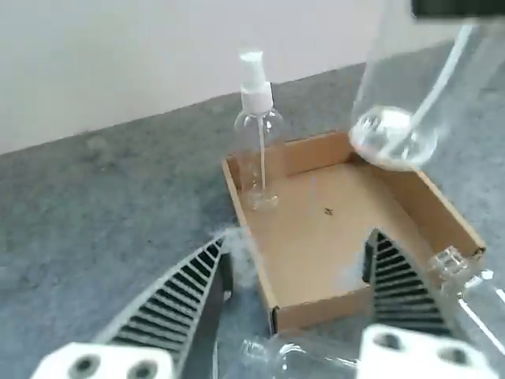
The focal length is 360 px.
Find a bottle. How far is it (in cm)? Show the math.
Pixel: (260, 129)
Edges: (235, 130), (284, 130)
Size in the image = 284 - 235 = 49 px
Physical size ~ 3.8 cm
Depth = focal length * physical size / size in the image = 360 * 3.8 / 49 = 27.9 cm
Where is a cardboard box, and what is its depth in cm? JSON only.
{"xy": [335, 197], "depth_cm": 33.0}
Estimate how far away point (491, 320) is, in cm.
24.3
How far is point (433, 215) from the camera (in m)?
0.276
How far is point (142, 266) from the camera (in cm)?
29.3
